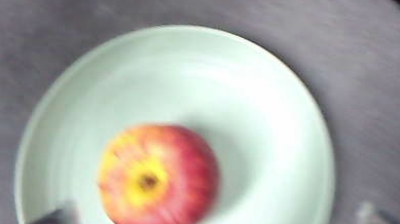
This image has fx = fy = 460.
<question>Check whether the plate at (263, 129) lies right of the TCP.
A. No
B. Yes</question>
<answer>B</answer>
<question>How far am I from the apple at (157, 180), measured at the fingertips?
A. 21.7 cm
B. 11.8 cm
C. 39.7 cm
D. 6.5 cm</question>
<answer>B</answer>
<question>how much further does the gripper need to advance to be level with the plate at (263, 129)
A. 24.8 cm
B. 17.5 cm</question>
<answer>B</answer>
